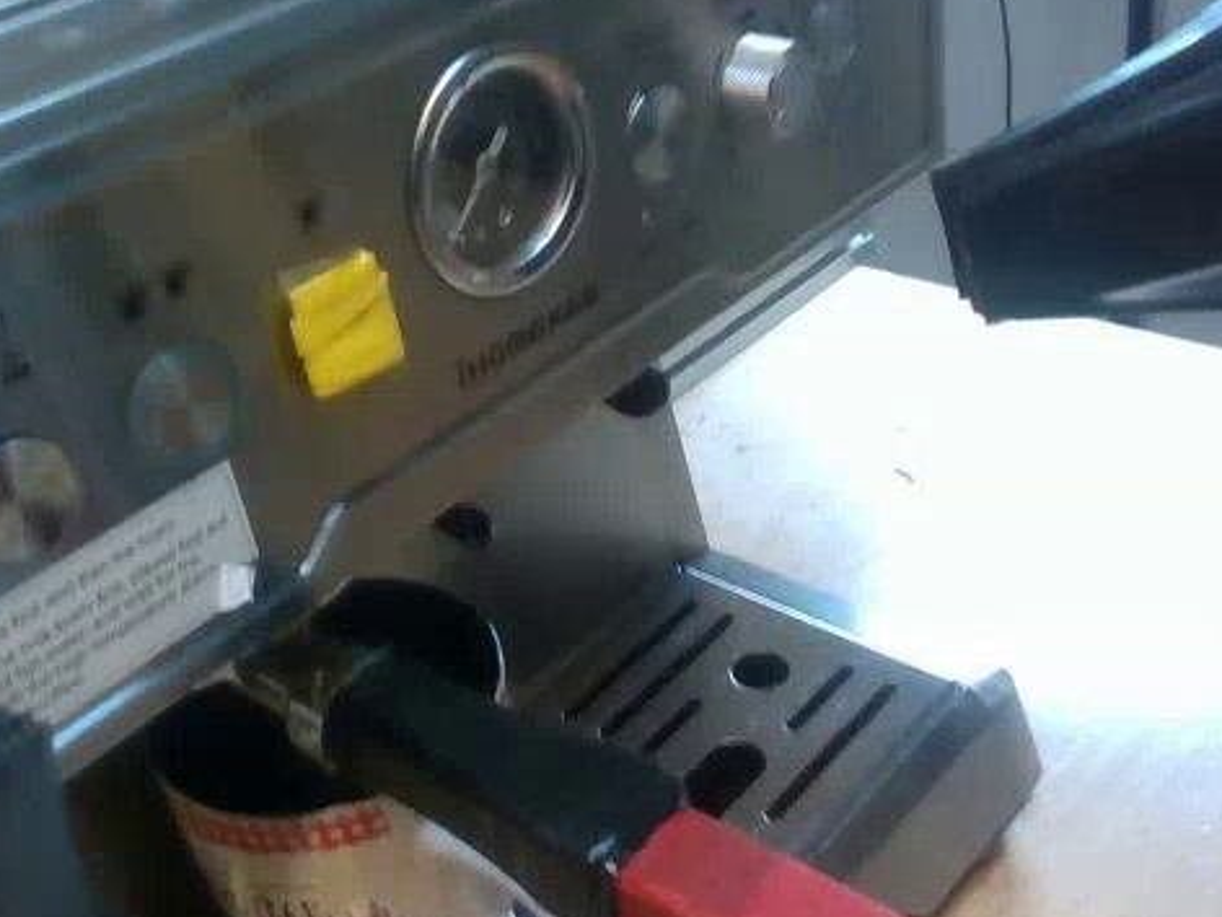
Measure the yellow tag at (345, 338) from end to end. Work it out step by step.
Physical size: about 2.1 cm
Opposite edges: (322, 263), (360, 384)
Size in pixels = sqrt((360 - 322)^2 + (384 - 263)^2) = 127 px
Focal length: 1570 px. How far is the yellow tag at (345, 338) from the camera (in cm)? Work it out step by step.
Depth = focal length * physical size / size in pixels = 1570 * 2.1 / 127 = 26.0 cm
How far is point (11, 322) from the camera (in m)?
0.212
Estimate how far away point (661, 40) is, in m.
0.299
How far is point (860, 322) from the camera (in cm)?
79.3
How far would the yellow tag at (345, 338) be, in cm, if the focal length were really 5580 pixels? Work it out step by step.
Depth = focal length * physical size / size in pixels = 5580 * 2.1 / 127 = 92.3 cm
